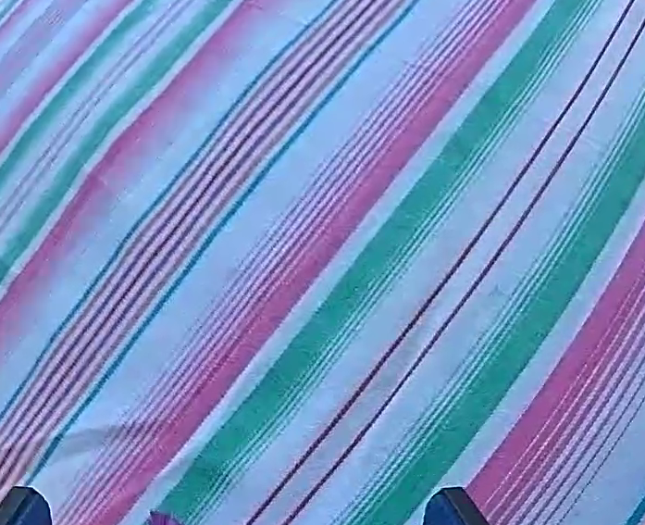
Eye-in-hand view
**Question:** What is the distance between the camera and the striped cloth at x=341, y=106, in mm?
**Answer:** 192 mm

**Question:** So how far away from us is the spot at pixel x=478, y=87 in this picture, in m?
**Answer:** 0.178 m

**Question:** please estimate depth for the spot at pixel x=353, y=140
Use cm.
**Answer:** 18.5 cm

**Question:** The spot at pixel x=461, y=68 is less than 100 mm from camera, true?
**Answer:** no

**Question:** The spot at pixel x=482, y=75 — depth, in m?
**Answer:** 0.180 m

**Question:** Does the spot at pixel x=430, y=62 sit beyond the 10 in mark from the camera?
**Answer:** no

